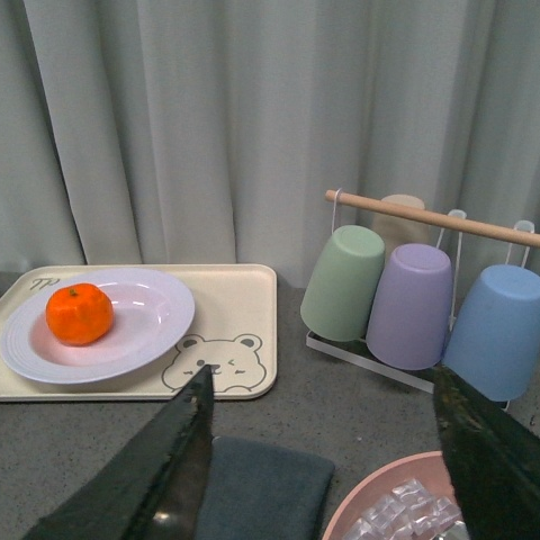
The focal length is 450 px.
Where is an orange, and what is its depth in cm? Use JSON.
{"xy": [79, 309], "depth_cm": 51.4}
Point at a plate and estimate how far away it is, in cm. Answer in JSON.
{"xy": [154, 304], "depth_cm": 60.5}
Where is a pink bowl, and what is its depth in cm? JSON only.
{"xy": [426, 467], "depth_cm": 29.9}
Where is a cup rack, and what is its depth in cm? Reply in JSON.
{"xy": [353, 353], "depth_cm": 51.2}
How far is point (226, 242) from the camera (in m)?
0.664
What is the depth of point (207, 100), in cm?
54.5
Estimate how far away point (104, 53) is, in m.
0.538
